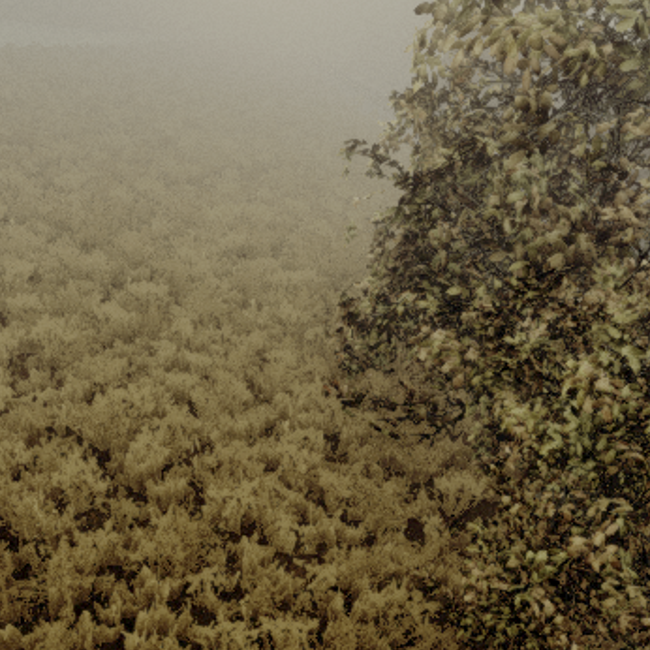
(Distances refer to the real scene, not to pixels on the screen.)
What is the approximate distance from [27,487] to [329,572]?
10.7 ft

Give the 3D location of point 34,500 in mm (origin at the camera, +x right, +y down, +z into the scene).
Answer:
(-2728, 1677, 5571)

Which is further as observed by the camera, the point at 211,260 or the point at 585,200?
the point at 211,260

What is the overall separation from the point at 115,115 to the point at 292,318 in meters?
17.0

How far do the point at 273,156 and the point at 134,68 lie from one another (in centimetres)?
1982

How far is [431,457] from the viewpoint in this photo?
751 centimetres

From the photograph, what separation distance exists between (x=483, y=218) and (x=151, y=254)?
7703mm

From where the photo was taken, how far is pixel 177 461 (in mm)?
7173

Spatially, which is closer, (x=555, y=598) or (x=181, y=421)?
(x=555, y=598)

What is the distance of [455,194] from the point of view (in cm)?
632

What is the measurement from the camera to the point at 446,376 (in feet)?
21.3

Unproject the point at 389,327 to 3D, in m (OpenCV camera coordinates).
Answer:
(0.79, 0.07, 7.28)

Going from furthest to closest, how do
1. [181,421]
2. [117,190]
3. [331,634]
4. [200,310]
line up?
1. [117,190]
2. [200,310]
3. [181,421]
4. [331,634]

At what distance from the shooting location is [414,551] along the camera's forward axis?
618cm

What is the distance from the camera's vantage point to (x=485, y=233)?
6.37m

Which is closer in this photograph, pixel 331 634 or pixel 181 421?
pixel 331 634

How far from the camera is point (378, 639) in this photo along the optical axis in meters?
5.08

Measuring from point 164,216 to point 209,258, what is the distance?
2318 millimetres

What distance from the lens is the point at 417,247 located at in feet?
26.1

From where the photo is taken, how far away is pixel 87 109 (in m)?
23.9

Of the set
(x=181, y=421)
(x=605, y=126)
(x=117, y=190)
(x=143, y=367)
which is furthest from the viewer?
(x=117, y=190)
